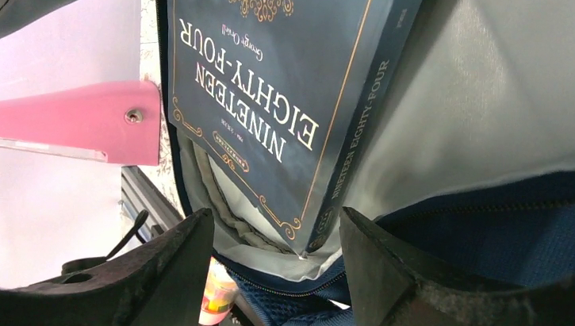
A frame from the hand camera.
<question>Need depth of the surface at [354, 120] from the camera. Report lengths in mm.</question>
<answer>128</answer>
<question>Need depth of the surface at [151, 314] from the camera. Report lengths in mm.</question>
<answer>78</answer>
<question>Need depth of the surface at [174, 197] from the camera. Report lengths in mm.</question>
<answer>435</answer>
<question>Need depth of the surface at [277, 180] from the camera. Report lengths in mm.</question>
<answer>173</answer>
